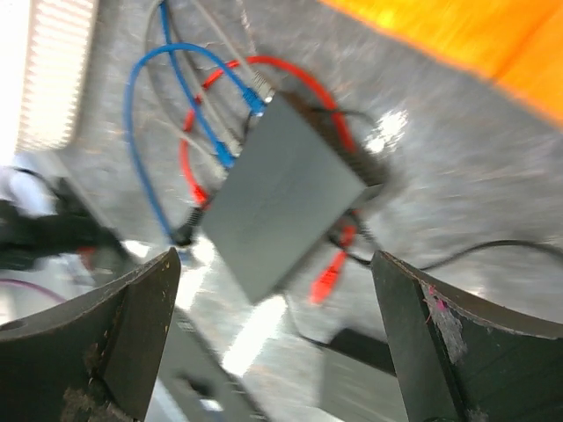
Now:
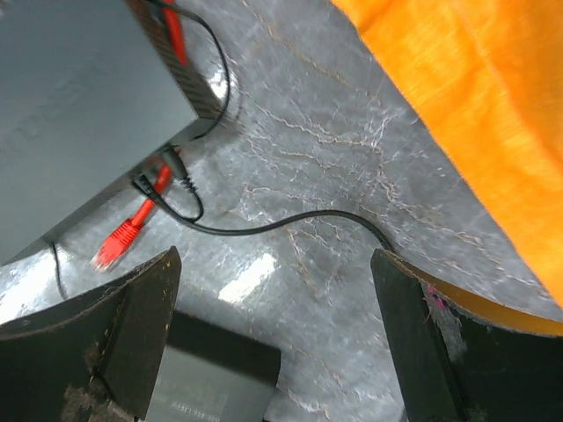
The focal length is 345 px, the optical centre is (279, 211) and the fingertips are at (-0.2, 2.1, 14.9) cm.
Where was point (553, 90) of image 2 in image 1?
out of view
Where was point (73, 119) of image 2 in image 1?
[285, 203]
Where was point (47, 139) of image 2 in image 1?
[272, 219]
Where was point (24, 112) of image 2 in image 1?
[257, 205]
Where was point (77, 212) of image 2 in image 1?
[293, 266]
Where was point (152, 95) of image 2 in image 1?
[332, 178]
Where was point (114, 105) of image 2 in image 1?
[308, 190]
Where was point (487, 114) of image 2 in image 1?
out of view
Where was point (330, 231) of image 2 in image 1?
[508, 260]
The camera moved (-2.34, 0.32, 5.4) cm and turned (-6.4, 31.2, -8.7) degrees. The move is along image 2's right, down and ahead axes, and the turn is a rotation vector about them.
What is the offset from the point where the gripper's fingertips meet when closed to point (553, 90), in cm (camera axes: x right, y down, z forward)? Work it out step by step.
In image 1: out of view, so can't triangulate
Estimated depth ≈ 15.1 cm
Right of the camera ≈ 12.2 cm
Down from the camera ≈ -5.4 cm
From the fingertips = (right, down, depth) - fingertips = (12.2, -5.4, 15.1) - (-0.2, 2.1, 14.9) = (12.4, -7.5, 0.2) cm
Between the fingers? no
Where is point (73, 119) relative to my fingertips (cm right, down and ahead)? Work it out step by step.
In image 1: (285, 203)
Lens distortion: small, but the parallax is too slight for a reliable depth
Estimated depth ≈ 17.5 cm
Right of the camera ≈ -10.6 cm
Down from the camera ≈ -4.8 cm
From the fingertips = (right, down, depth) - fingertips = (-10.6, -4.8, 17.5) - (-0.2, 2.1, 14.9) = (-10.4, -6.9, 2.6) cm
Between the fingers? no
